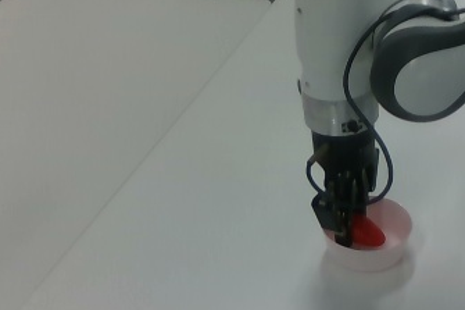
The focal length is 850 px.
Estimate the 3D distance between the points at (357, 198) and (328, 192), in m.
0.089
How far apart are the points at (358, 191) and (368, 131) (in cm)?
11.0
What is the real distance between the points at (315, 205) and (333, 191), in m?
0.028
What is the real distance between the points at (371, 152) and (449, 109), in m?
0.172
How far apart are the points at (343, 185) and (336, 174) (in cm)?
2.2
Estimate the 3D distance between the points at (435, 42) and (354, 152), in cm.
20.5
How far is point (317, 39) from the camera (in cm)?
88.4
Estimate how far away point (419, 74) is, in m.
0.802
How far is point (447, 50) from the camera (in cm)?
79.6
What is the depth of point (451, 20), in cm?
84.6
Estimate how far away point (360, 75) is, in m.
0.915
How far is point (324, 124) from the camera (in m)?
0.947
